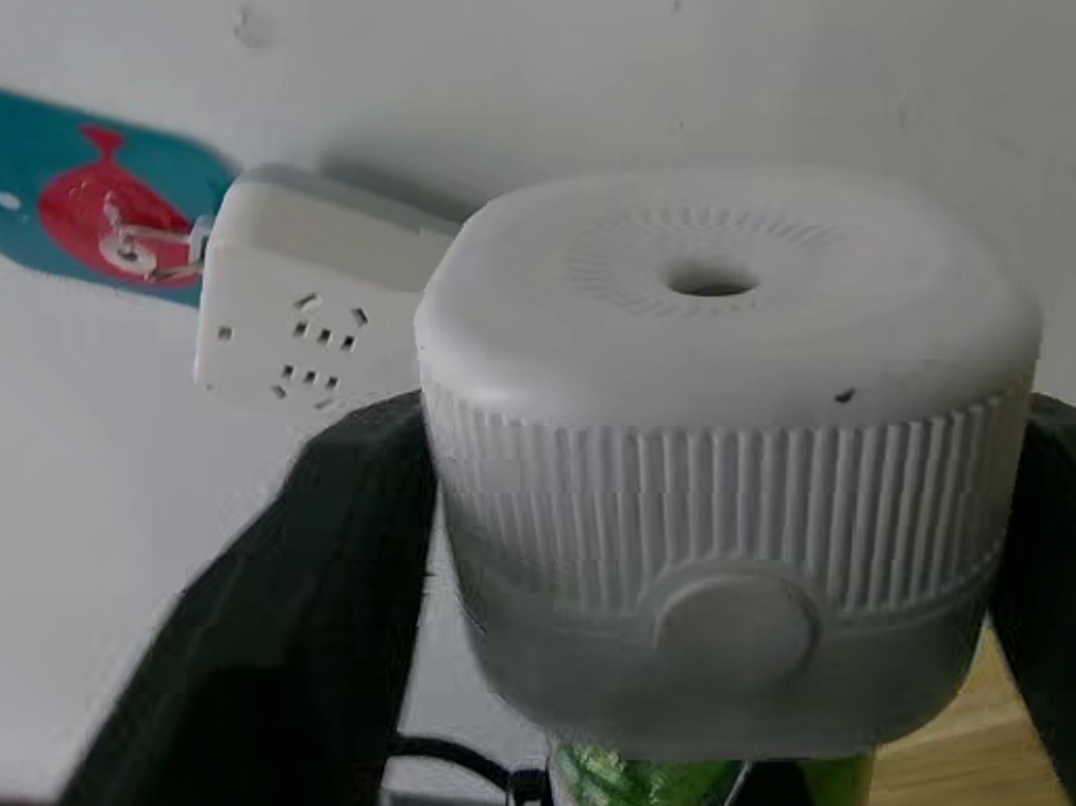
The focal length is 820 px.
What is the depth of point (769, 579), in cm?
6.8
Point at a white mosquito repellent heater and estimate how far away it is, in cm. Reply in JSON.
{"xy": [723, 431], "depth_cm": 6.4}
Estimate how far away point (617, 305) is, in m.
0.074
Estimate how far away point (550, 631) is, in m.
0.074
